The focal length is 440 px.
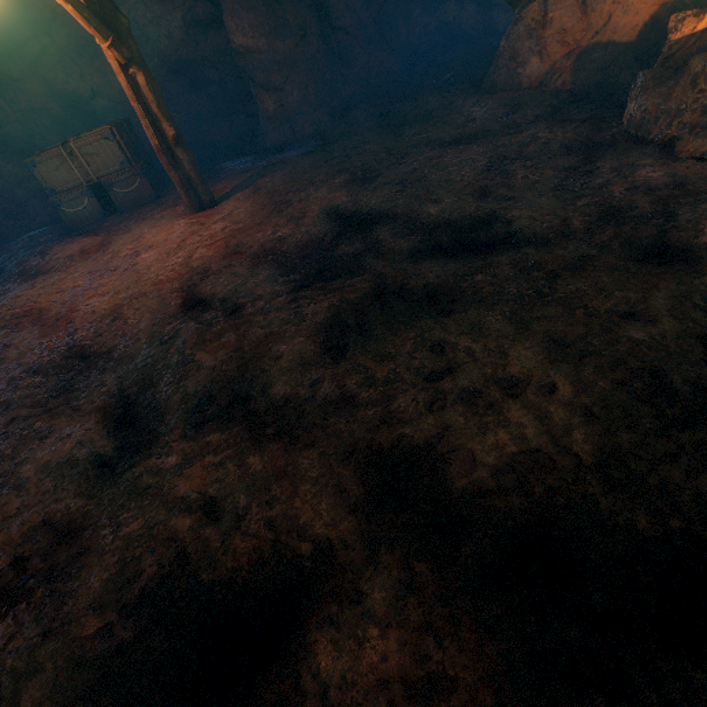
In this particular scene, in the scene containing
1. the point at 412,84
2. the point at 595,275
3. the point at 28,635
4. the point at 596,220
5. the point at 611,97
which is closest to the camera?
the point at 28,635

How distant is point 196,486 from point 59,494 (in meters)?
1.21

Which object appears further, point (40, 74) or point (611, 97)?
point (40, 74)

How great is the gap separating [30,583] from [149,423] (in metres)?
1.32

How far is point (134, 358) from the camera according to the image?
467 centimetres

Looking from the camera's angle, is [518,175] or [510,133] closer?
[518,175]

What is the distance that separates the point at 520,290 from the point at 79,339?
514cm

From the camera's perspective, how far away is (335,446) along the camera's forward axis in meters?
2.89

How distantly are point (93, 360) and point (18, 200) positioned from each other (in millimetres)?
10586

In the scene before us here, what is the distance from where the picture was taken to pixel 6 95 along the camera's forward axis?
11954mm

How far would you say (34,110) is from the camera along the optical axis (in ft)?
41.0

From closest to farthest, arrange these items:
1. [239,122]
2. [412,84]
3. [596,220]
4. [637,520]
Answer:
[637,520] < [596,220] < [412,84] < [239,122]

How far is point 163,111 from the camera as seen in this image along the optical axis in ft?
24.7

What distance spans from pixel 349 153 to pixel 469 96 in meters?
2.75

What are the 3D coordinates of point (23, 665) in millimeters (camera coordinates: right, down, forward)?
(-1750, 1656, 2360)

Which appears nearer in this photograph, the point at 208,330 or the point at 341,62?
the point at 208,330

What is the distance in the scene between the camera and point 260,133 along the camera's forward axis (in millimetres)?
11588

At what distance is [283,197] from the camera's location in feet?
25.1

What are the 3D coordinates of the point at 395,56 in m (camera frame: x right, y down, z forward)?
(1.45, -10.11, 14.77)

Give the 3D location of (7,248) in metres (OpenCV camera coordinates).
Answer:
(-9.08, -2.77, 11.54)

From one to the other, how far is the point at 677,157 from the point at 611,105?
7.51ft

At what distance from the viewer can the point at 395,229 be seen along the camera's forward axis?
5272 mm

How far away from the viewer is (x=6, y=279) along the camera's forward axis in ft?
29.8
